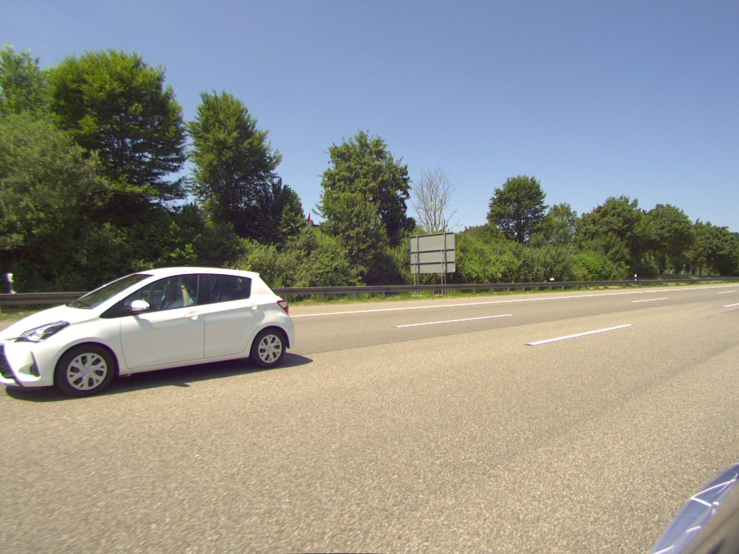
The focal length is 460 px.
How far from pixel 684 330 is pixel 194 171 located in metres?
24.6

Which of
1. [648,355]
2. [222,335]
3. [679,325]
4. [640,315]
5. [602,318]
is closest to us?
[222,335]

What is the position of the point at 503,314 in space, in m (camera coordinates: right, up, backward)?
(4.61, -1.23, -16.30)

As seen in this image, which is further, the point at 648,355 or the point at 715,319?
the point at 715,319

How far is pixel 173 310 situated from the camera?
5899 mm

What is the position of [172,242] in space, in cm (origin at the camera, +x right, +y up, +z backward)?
(-962, 164, -2168)

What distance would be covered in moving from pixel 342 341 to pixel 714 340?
830cm

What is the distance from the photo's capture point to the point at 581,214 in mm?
56270

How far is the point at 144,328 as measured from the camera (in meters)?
5.62

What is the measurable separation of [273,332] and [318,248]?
70.0 ft

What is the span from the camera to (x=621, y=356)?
8.42 metres

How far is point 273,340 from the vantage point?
695cm

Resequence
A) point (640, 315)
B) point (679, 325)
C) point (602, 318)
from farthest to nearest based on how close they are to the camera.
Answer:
1. point (640, 315)
2. point (602, 318)
3. point (679, 325)

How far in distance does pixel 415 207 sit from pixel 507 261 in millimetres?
9611

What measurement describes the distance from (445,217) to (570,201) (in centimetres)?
2301

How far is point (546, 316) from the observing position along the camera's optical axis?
15.9m

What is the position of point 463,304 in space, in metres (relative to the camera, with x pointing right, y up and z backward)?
(4.14, -1.16, -20.78)

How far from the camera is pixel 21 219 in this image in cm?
1714

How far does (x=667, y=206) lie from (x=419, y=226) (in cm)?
5855

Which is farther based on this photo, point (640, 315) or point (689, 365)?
point (640, 315)

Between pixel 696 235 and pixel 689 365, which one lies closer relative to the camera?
pixel 689 365

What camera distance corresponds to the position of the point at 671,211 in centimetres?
7421

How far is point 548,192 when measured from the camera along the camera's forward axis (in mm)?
49253
